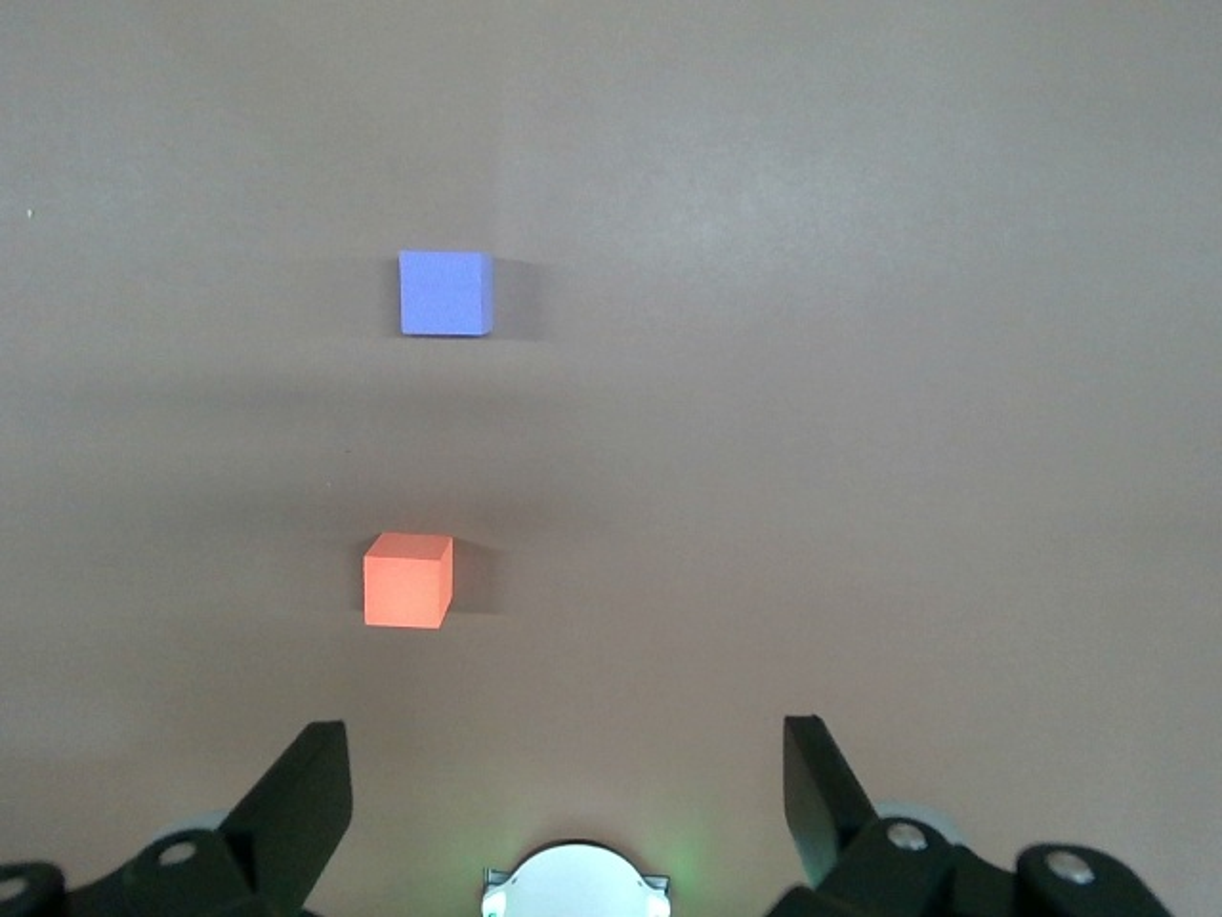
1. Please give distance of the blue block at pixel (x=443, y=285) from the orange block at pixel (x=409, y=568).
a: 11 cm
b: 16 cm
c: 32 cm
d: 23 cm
d: 23 cm
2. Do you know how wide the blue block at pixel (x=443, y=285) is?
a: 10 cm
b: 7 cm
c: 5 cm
b: 7 cm
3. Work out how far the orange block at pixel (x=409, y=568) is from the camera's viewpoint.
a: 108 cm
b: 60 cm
b: 60 cm
